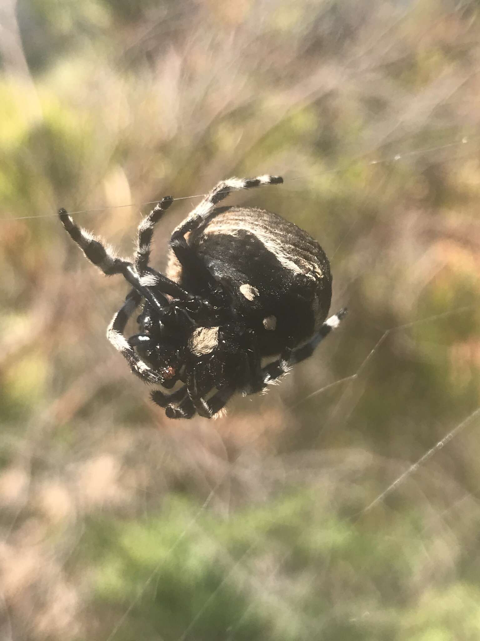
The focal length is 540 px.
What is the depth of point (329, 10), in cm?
7.4
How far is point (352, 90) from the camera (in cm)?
7.7
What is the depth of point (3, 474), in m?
0.075
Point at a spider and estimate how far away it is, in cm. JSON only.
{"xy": [217, 301], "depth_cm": 6.8}
